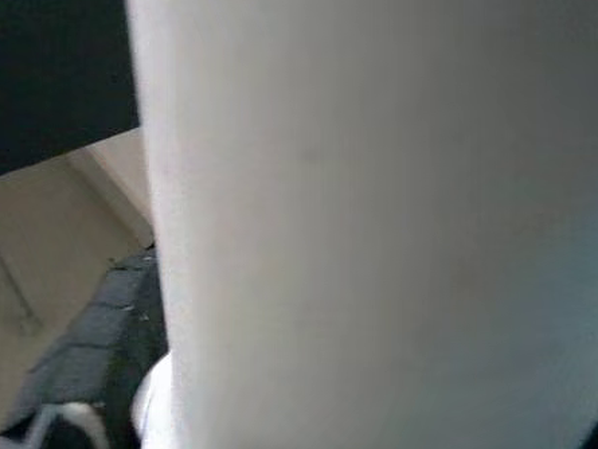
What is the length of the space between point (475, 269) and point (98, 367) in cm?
4.4

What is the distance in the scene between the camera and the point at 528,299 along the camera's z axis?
0.051 metres

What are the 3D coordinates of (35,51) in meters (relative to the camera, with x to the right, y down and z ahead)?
(-0.119, -0.078, 0.239)

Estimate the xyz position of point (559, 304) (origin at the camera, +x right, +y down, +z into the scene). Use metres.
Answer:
(0.024, 0.007, 0.052)

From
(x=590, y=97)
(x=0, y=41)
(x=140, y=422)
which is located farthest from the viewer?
(x=0, y=41)

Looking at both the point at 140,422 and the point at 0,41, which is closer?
the point at 140,422

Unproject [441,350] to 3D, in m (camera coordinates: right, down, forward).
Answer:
(0.013, 0.012, 0.053)

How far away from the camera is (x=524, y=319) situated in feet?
0.171

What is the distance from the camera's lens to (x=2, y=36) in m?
0.225

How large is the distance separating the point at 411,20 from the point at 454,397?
0.038 metres

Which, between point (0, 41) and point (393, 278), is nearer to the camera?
point (393, 278)

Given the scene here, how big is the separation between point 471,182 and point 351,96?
1.2 cm

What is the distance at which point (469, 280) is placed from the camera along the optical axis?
4.9 cm

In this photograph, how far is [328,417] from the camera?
0.058 meters

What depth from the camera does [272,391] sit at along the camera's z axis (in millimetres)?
58

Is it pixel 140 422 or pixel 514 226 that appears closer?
pixel 514 226

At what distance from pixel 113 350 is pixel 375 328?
0.034 m

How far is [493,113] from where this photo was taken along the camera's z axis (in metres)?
0.041

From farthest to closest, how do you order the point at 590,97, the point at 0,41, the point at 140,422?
the point at 0,41
the point at 140,422
the point at 590,97

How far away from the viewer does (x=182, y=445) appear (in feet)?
0.203

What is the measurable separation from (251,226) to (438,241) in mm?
16

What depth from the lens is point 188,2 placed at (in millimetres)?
42

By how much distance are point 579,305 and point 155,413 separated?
0.156ft
